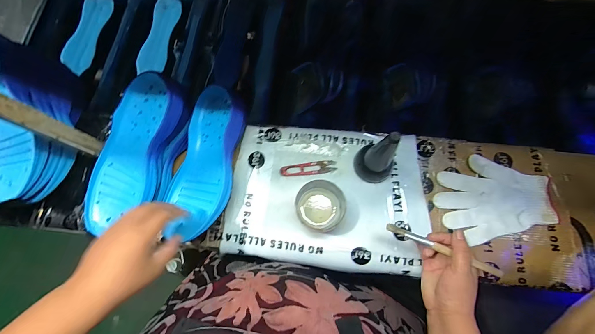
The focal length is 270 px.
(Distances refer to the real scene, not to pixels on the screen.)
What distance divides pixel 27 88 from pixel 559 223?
0.929 meters

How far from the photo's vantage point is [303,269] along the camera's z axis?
46.7cm

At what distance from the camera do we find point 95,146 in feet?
1.454

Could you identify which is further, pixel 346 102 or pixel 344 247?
pixel 346 102

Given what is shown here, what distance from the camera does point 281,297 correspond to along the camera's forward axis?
319 millimetres

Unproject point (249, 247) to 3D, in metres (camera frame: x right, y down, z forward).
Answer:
(-0.085, 0.141, 0.466)

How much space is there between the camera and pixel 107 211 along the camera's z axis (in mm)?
440

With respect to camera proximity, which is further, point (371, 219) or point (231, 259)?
point (231, 259)

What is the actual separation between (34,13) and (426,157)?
3.113 feet

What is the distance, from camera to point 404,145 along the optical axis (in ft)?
1.650

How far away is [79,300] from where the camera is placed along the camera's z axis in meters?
0.268

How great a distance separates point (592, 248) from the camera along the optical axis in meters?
0.462

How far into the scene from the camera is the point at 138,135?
440 millimetres

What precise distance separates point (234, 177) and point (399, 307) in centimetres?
42.7

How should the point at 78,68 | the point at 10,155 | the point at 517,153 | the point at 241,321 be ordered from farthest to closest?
the point at 78,68 → the point at 517,153 → the point at 10,155 → the point at 241,321

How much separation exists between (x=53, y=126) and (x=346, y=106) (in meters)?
0.500

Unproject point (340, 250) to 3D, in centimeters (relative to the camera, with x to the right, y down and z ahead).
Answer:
(7.4, 14.4, 45.8)

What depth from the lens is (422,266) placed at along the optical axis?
1.413 ft

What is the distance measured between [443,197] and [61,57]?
90.4 cm

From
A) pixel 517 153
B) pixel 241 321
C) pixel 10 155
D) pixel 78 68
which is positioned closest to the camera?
pixel 241 321

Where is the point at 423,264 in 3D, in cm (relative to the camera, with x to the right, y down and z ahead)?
(20.4, 15.8, 43.0)

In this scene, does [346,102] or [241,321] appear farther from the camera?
[346,102]

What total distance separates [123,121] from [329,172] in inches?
14.06
